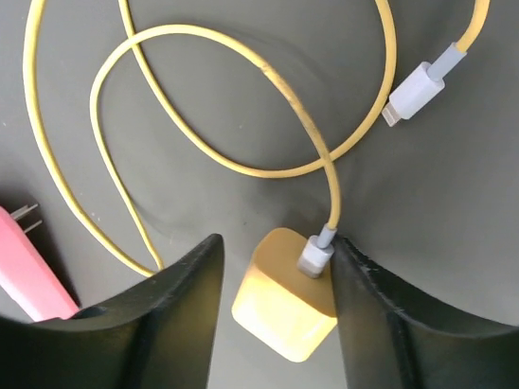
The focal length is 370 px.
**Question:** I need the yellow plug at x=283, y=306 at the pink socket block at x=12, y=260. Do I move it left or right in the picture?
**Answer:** left

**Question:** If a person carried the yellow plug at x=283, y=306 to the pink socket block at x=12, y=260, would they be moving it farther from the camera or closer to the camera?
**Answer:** farther

